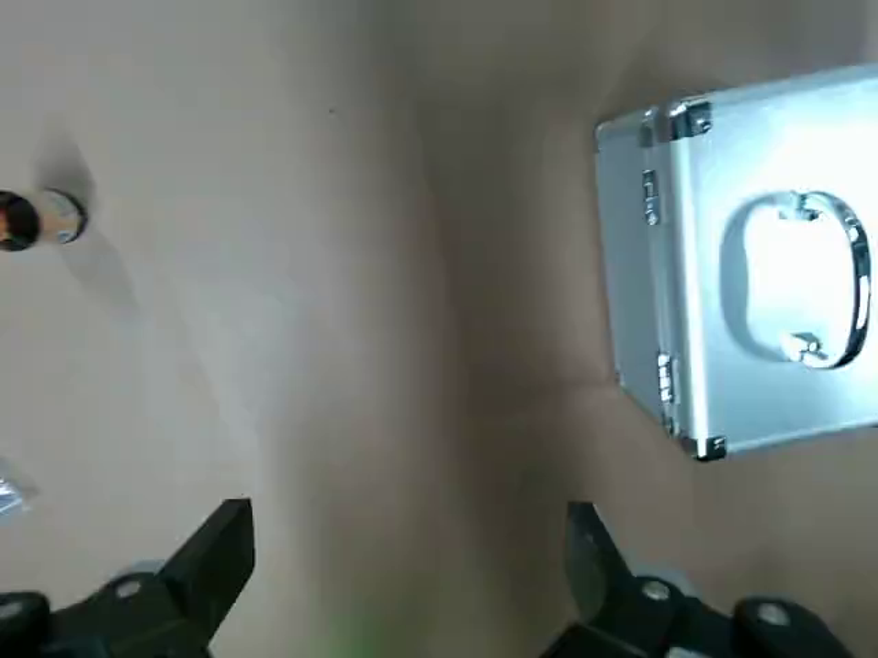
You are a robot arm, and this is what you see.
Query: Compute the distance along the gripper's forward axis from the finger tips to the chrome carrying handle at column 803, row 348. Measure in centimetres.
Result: 20.3 cm
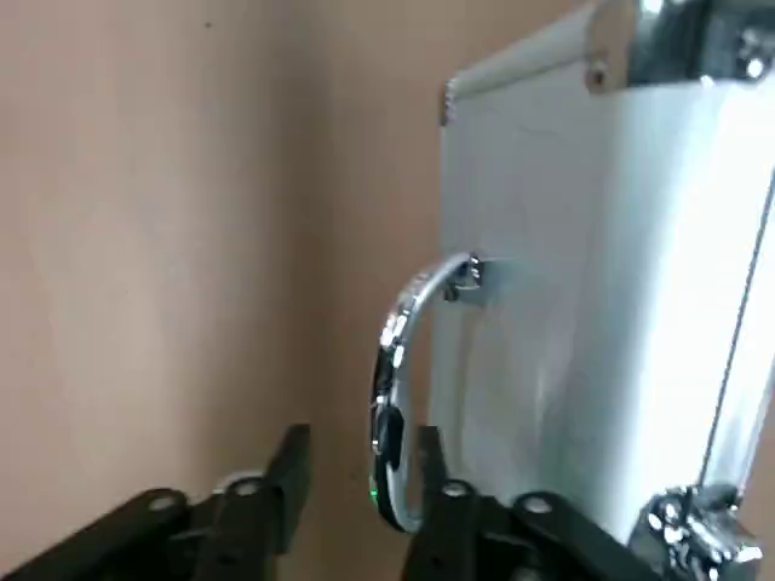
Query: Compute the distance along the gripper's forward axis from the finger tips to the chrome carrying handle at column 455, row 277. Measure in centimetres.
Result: 8.6 cm
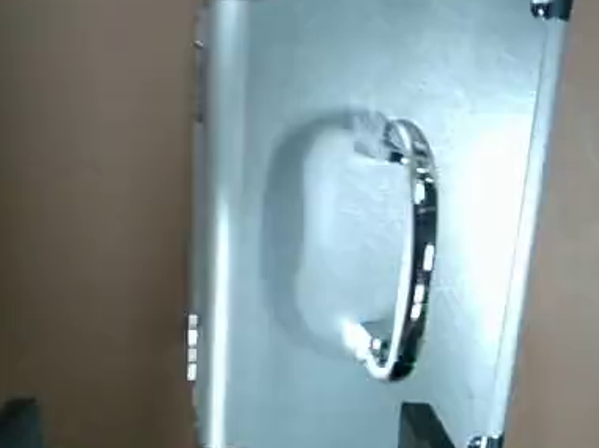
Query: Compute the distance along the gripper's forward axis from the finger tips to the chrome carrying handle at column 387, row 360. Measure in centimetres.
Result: 9.1 cm
